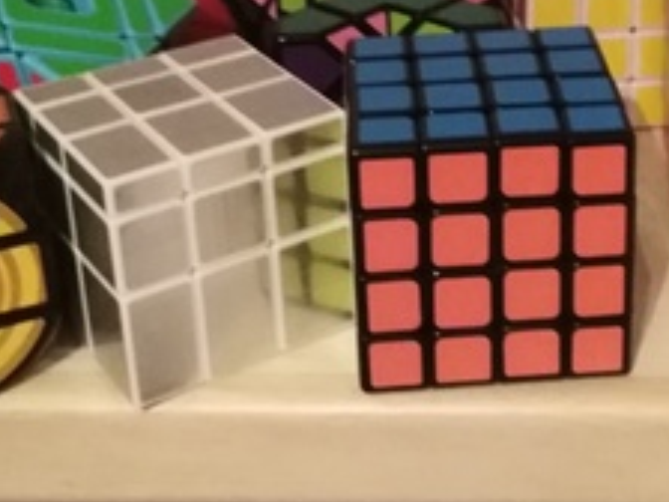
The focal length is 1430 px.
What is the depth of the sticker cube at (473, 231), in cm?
34.3
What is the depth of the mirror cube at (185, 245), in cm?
35.2
